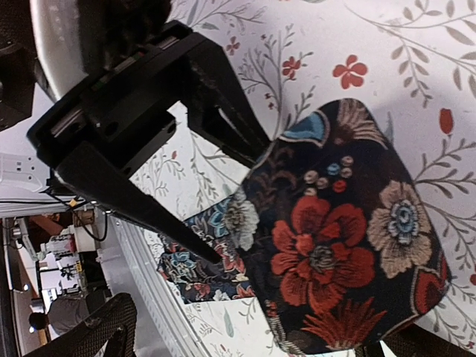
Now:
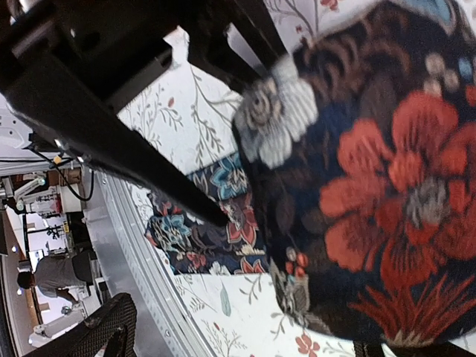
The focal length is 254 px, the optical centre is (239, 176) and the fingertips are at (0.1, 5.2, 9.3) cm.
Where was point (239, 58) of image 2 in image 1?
[228, 125]
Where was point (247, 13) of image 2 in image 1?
[227, 99]
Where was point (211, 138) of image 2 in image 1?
[208, 187]
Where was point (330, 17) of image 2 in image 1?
[290, 84]
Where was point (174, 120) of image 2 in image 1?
[177, 170]
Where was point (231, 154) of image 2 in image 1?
[223, 199]
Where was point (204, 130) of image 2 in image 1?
[202, 180]
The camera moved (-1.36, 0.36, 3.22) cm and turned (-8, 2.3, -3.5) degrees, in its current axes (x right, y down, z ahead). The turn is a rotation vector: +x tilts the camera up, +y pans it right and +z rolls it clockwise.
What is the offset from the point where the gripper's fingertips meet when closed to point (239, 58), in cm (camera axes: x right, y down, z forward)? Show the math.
Same point in image 1: (228, 125)
Lens distortion: too large to triangulate
Depth by eye ≈ 11.9 cm
Right of the camera ≈ 0.0 cm
Down from the camera ≈ -6.0 cm
From the fingertips = (right, down, depth) - fingertips = (0.0, -6.0, 11.9) - (0.1, 5.2, 9.3) = (-0.1, -11.2, 2.6) cm
Between the fingers? no
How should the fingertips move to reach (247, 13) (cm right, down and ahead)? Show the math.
Same point in image 1: (227, 99)
Lens distortion: too large to triangulate
Depth by eye ≈ 7.8 cm
Right of the camera ≈ 0.3 cm
Down from the camera ≈ -5.9 cm
From the fingertips = (right, down, depth) - fingertips = (0.3, -5.9, 7.8) - (0.1, 5.2, 9.3) = (0.2, -11.1, -1.5) cm
Between the fingers? no
